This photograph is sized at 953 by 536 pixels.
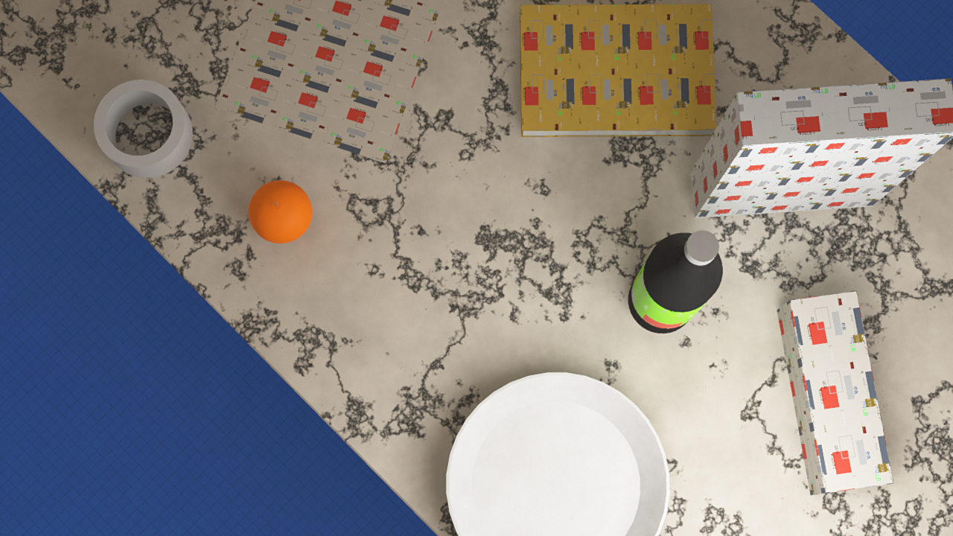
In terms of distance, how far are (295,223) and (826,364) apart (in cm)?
59.5

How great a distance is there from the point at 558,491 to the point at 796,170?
1.426 feet

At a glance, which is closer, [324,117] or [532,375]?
[532,375]

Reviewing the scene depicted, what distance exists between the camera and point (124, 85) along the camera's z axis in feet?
5.36

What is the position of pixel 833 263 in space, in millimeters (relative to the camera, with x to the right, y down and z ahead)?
(406, -5, 1646)

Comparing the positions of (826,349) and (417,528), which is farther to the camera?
(417,528)

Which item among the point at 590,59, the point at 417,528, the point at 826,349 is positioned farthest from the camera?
the point at 417,528

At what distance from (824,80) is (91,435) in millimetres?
1288

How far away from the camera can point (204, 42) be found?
1.69 meters

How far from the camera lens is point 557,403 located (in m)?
1.61

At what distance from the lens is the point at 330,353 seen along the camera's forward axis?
5.331 feet

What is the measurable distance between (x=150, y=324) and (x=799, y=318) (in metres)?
1.17

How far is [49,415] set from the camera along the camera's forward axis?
7.593 ft

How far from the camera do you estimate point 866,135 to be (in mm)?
1361

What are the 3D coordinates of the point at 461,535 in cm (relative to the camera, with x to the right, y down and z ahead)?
(-1.6, 28.5, 154.3)

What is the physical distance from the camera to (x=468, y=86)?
168.5 cm

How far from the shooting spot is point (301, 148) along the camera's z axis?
5.479 feet
